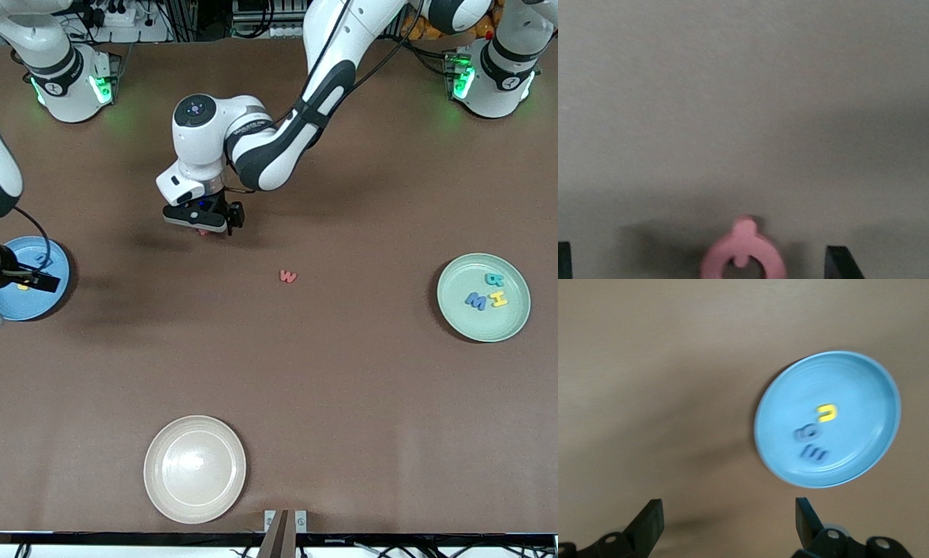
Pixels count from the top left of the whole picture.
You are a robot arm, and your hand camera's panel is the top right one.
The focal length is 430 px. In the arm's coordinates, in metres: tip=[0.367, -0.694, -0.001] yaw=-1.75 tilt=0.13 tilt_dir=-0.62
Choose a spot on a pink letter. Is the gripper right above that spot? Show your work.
Pink letter: at (745, 276)
Spot straight below the gripper: (698, 265)
Offset right in the picture ≈ 0.018 m
Offset up in the picture ≈ -0.007 m
Picture right, in the arm's axes = (cos(yaw), sin(yaw)) = (cos(-1.75), sin(-1.75)) = (-0.178, -0.984)
Picture up, in the arm's axes = (-sin(yaw), cos(yaw)) = (0.984, -0.178)
Move = offset right × picture right + offset up × picture up = 0.018 × (-0.178, -0.984) + (-0.007) × (0.984, -0.178) = (-0.010, -0.016) m
Target = tip + move = (0.367, -0.694) + (-0.010, -0.016) = (0.357, -0.710) m
Length of the move = √((-0.010)² + (-0.016)²) = 0.019 m
Lined up (within 0.02 m)? 0.019 < 0.02, so yes
